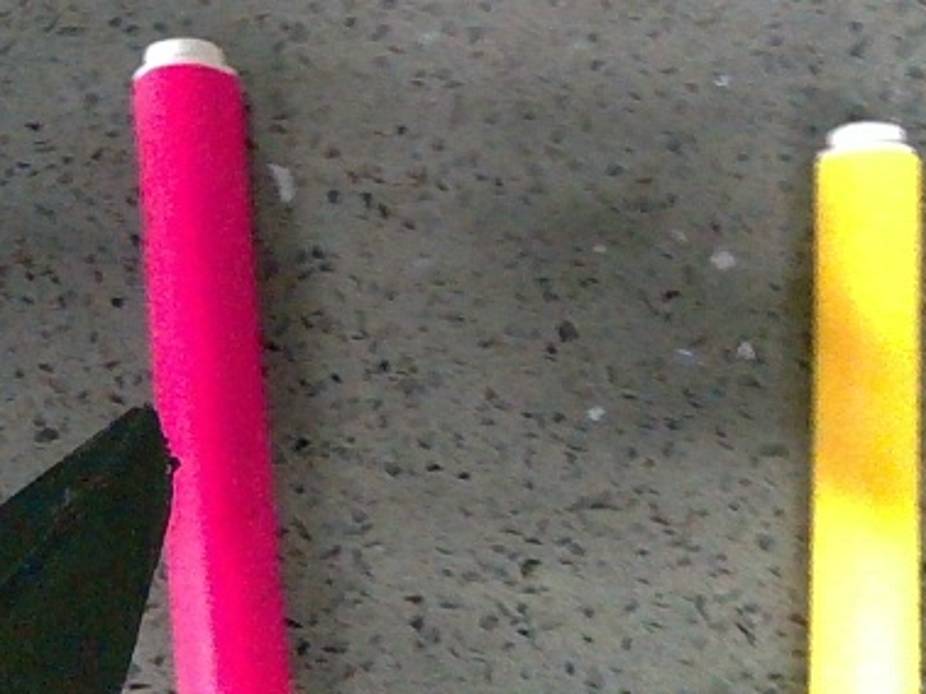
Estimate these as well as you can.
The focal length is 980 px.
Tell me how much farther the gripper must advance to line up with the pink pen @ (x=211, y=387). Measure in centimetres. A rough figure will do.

3 cm

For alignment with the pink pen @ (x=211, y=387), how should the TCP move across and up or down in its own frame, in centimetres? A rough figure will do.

Left by 5 cm, then down by 2 cm

